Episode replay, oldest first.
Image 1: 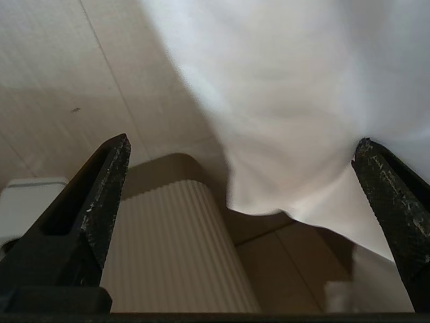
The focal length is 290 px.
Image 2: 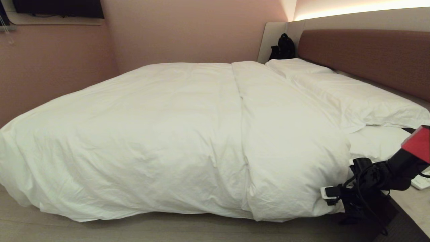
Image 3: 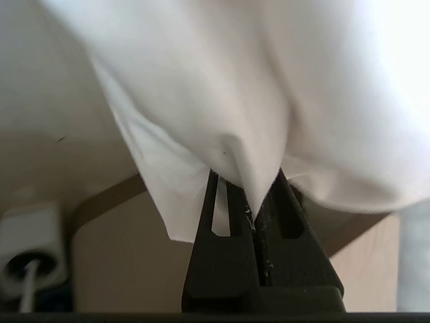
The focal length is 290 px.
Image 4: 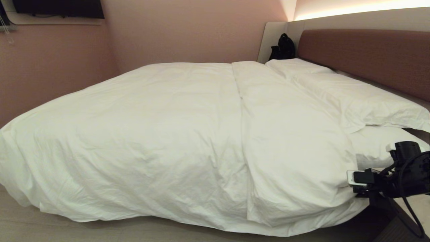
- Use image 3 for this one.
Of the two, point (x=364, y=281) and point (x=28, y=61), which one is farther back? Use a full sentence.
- When point (x=364, y=281) and point (x=28, y=61) are compared by camera distance, the farther is point (x=28, y=61).
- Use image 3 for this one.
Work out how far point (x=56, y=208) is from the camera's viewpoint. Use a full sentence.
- Point (x=56, y=208) lies at roughly 60.7 cm from the camera.
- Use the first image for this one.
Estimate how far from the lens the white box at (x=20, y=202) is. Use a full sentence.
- As far as I can tell, the white box at (x=20, y=202) is 49.1 cm from the camera.
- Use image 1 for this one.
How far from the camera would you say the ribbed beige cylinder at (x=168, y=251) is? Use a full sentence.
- The distance from the camera to the ribbed beige cylinder at (x=168, y=251) is 40.6 cm.
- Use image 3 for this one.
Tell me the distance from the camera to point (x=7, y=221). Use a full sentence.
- Measured from the camera, point (x=7, y=221) is 56.1 cm away.
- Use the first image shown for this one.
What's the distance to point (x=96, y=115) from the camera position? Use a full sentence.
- Point (x=96, y=115) is at a depth of 51.3 cm.
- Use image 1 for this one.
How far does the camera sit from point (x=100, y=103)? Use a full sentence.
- The camera depth at point (x=100, y=103) is 50.4 cm.
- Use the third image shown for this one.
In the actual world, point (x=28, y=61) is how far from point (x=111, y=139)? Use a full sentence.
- The distance separating point (x=28, y=61) and point (x=111, y=139) is roughly 20.0 cm.
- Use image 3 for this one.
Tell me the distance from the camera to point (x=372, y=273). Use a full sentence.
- The range from the camera to point (x=372, y=273) is 28.0 cm.
